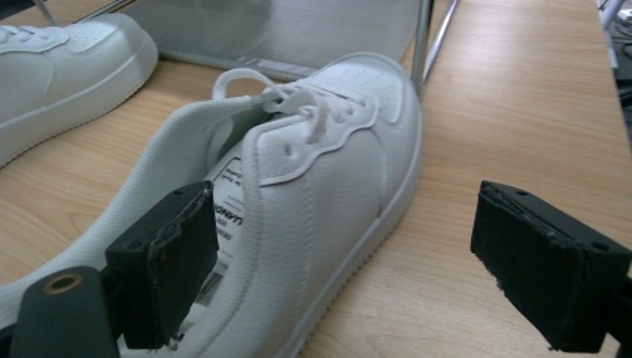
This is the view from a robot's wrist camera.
Relative to the camera, the spot at (x=494, y=15) sits at a depth of 384mm.
The spot at (x=333, y=313) lies at a distance from the spot at (x=550, y=132) of about 224mm.
From the look of it, the spot at (x=333, y=313) is 180mm from the camera.
Relative to the camera, the spot at (x=449, y=266) sits at a depth of 192mm.
Depth comparison of the spot at (x=589, y=54) and the spot at (x=342, y=296): the farther is the spot at (x=589, y=54).
Of the spot at (x=550, y=132) and the spot at (x=458, y=26), the one farther from the camera is the spot at (x=458, y=26).
